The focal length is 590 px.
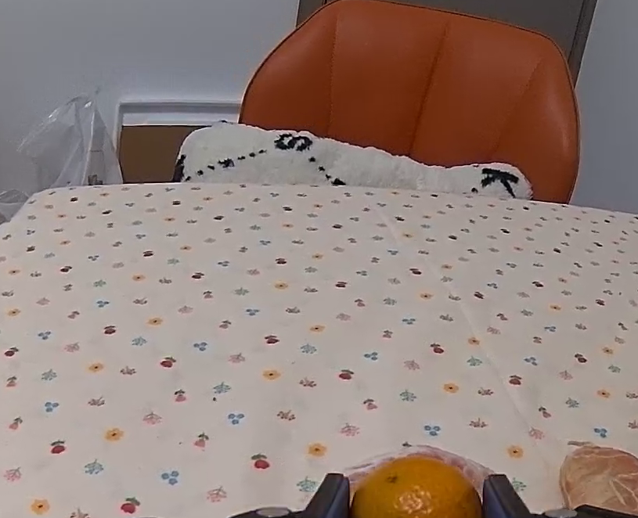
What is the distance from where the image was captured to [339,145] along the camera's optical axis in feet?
2.541

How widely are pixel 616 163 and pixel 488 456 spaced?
1495 mm

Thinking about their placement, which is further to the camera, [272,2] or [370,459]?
[272,2]

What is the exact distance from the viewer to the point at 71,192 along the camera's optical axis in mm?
466

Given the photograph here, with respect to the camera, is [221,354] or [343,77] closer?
[221,354]

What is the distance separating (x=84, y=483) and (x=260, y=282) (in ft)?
0.576

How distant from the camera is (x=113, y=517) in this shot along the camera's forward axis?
0.196 metres

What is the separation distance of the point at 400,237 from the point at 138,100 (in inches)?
55.32

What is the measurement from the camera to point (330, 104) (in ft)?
2.761

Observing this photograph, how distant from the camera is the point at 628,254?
1.500 feet

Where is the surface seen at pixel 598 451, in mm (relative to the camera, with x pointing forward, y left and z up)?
(217, -118, -81)

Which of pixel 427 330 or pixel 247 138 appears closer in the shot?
pixel 427 330

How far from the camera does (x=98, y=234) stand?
39.9 cm

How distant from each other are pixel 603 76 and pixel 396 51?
1.050 meters

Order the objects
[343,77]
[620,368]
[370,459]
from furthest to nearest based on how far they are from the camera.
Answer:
[343,77], [620,368], [370,459]

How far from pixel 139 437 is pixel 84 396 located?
0.133 ft

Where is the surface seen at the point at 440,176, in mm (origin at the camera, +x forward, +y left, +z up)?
(747, -155, 110)

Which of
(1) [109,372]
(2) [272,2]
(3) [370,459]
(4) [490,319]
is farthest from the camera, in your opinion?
(2) [272,2]

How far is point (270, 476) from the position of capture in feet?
0.728

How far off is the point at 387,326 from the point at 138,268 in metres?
0.162

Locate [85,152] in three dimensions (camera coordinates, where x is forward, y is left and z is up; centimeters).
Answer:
(143.0, 61.4, 29.0)

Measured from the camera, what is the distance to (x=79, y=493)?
20.3 centimetres

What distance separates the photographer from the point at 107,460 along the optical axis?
221 mm
